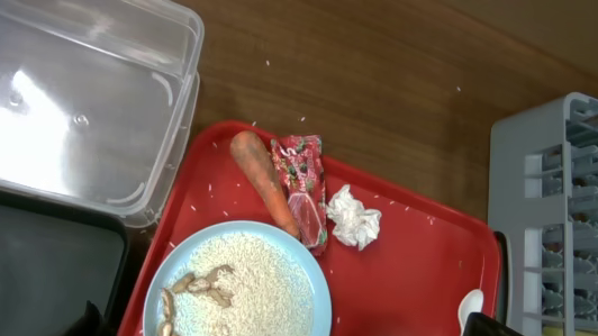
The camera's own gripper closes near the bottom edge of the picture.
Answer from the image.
Question: Identify whether the pale blue plate at x=179, y=254 is left or right of the gripper in the image. Answer in JSON.
Answer: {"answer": "left"}

Question: aim check on the red snack wrapper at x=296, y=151, tolerance 0.026 m
Answer in JSON.
Answer: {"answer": false}

Question: Give me the fingertip distance to the tissue at x=356, y=230. In meters, please. Answer in JSON.
Answer: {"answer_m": 0.30}

